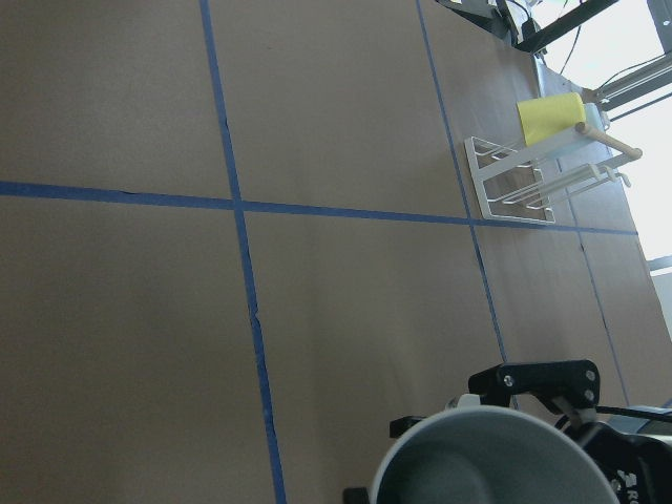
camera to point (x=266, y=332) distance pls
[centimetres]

I'd say 43.1 centimetres.

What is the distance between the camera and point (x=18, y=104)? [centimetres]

Around 34.5 centimetres.

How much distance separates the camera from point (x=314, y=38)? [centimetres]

It's about 58.7 centimetres away.

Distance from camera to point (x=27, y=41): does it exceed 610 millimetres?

No.

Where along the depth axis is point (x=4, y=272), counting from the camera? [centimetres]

31.3 centimetres.

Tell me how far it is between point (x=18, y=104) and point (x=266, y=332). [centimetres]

Around 25.5 centimetres.

